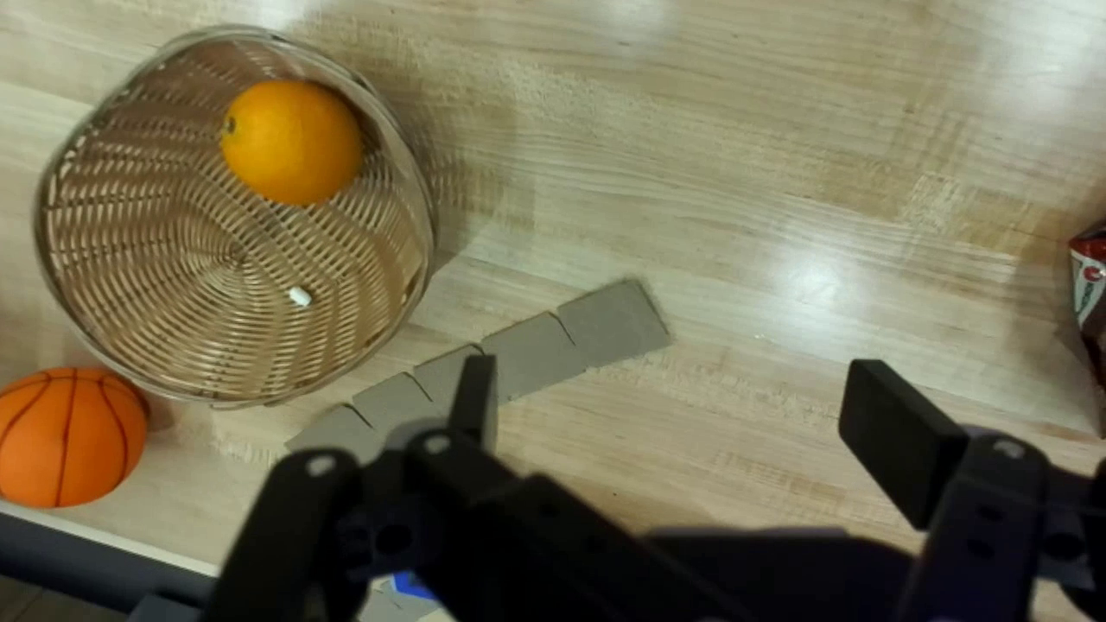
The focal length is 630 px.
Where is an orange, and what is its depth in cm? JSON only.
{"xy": [292, 142], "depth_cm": 26.1}
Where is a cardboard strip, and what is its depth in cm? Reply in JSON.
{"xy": [539, 354], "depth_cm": 36.0}
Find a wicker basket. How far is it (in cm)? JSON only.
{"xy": [207, 324], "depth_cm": 36.7}
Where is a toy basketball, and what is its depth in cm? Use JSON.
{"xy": [69, 438], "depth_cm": 36.6}
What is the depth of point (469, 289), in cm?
35.0
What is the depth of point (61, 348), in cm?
42.3
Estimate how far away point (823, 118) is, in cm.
27.9
